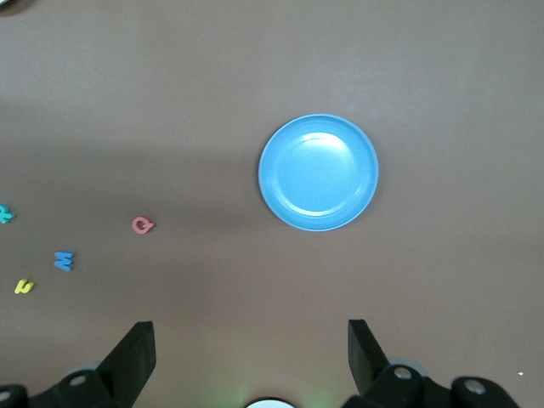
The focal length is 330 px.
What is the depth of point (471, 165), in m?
0.553
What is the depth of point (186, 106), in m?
0.555
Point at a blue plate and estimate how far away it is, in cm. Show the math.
Pixel: (318, 165)
Endpoints: (258, 172), (378, 172)
Apparent size = 378 - 258 = 120 px
Real size ≈ 19.9 cm
Depth = focal length × real size / apparent size = 330 × 19.9 / 120 = 54.7 cm
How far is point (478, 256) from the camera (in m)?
0.591
